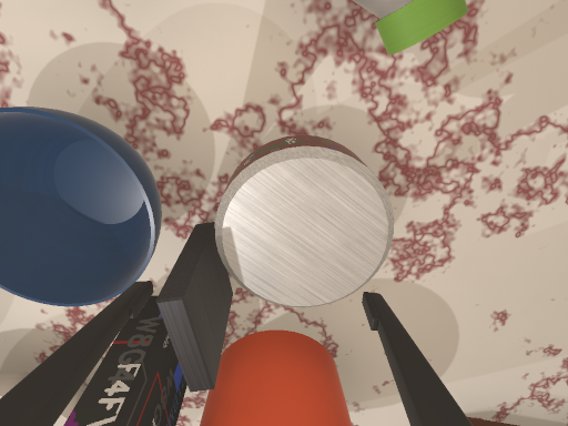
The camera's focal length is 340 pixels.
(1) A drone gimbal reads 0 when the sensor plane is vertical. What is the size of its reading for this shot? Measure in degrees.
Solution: 67
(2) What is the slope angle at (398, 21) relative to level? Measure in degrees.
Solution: 48
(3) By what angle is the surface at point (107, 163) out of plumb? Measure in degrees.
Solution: 90
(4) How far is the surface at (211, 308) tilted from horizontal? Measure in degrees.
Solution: 90
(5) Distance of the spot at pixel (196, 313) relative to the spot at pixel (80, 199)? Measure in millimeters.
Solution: 98
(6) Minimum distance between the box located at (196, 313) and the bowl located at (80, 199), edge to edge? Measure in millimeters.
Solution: 10
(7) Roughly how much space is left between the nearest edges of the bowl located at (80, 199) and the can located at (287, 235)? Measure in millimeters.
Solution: 24
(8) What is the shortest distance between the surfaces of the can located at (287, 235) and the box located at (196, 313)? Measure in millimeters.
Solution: 6
